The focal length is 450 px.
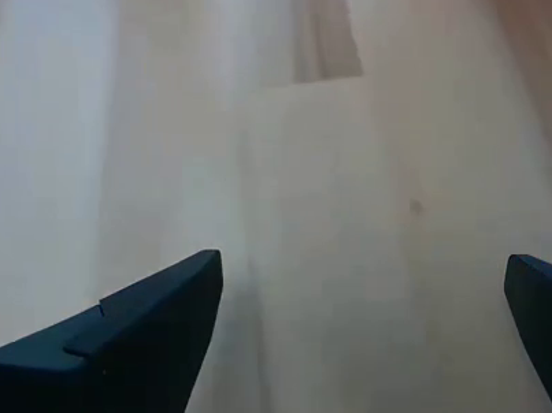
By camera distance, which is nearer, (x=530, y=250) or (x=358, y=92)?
(x=530, y=250)

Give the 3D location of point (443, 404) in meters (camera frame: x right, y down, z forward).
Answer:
(0.039, 0.046, 0.101)

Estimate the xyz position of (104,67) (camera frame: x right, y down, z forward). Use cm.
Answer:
(-5.8, -4.8, 15.7)

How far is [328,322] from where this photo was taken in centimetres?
11.2

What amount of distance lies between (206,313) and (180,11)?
0.389ft

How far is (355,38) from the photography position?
0.152 meters

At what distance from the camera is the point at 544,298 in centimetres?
8.5

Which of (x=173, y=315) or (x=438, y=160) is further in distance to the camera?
(x=438, y=160)

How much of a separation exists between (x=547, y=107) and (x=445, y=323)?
7.9cm

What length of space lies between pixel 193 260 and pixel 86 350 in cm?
3.9

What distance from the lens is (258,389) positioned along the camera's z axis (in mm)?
108

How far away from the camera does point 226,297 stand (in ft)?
0.387

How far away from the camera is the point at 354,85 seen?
0.143 meters

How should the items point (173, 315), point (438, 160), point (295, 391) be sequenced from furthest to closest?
1. point (438, 160)
2. point (295, 391)
3. point (173, 315)

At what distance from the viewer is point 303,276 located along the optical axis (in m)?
0.118

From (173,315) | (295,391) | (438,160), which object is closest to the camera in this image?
(173,315)

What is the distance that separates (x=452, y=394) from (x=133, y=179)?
0.344ft

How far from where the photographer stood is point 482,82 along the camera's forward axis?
13.8cm

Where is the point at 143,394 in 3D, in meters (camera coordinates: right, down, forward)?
(-0.021, 0.030, 0.075)

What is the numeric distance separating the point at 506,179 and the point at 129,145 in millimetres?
114

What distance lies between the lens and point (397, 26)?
0.152m

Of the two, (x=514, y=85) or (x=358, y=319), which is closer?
(x=358, y=319)

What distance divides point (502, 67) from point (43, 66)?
15.7cm
